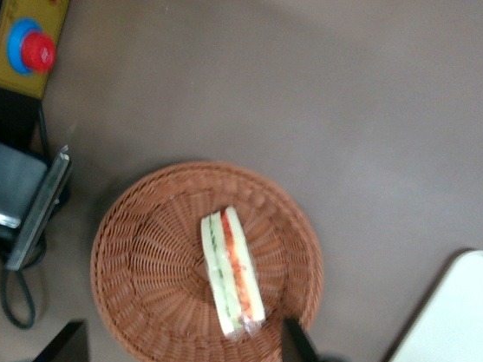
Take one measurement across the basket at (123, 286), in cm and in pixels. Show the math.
Real size ≈ 29.1 cm
Edges: (133, 355), (278, 187)
Size in pixels = √((278 - 133)² + (355 - 187)²) = 222 px
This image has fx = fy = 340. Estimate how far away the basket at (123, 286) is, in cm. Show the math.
Distance = focal length · real size / size in pixels = 340 · 29.1 / 222 = 44.6 cm
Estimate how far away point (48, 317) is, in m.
0.498
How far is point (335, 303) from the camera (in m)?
0.479
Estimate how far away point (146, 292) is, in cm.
47.5
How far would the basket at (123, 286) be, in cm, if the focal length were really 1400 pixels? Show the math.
Distance = focal length · real size / size in pixels = 1400 · 29.1 / 222 = 183.5 cm
